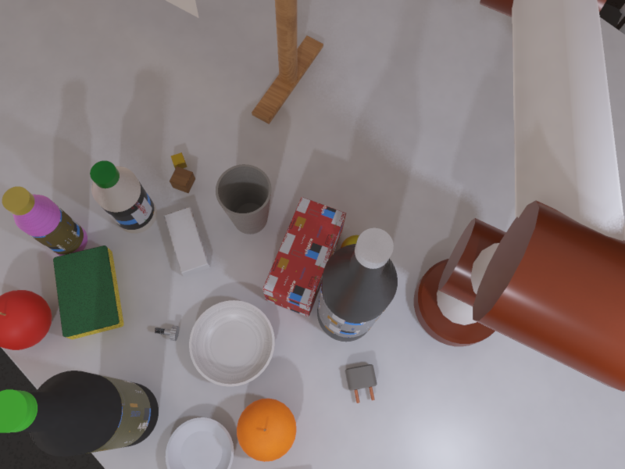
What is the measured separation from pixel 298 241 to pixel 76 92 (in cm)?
42.9

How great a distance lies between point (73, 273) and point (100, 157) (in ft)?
0.594

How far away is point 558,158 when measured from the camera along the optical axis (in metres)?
0.362

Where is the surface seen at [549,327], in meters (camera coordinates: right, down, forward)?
(0.137, 0.053, 0.317)

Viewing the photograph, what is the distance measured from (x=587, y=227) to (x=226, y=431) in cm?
49.5

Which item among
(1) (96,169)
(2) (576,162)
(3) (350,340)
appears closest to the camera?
(2) (576,162)

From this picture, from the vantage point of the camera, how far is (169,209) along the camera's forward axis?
2.537 ft

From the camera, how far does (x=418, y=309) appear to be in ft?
2.331

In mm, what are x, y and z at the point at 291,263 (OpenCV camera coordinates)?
(-25, 35, 676)

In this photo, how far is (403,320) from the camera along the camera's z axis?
2.398 feet

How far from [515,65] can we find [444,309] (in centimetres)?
33.6

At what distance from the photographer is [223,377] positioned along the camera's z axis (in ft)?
2.263

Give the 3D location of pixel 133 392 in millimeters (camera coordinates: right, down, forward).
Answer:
(-197, 174, 606)

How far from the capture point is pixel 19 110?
0.817 m

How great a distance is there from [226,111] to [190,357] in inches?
14.29

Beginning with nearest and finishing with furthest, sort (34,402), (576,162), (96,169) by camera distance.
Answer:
(576,162)
(34,402)
(96,169)

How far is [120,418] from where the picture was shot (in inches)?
21.33

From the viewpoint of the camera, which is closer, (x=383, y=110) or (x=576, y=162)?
(x=576, y=162)

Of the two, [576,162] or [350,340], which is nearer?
[576,162]

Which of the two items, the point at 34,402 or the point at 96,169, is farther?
the point at 96,169

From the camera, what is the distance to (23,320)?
65.7cm

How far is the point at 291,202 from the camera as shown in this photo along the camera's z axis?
0.781 metres

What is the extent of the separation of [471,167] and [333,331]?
328 millimetres
